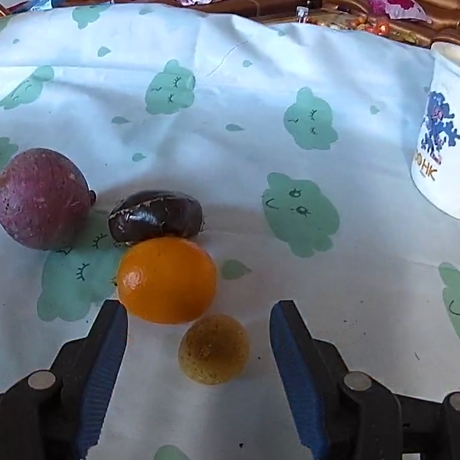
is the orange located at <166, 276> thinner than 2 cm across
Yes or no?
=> no
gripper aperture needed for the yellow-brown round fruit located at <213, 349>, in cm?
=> 2.6 cm
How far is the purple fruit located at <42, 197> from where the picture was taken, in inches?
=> 6.1 in
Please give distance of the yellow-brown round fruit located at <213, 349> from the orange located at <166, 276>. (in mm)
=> 32 mm
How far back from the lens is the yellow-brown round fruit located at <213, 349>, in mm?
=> 124 mm
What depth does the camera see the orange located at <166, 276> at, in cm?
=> 13.7 cm
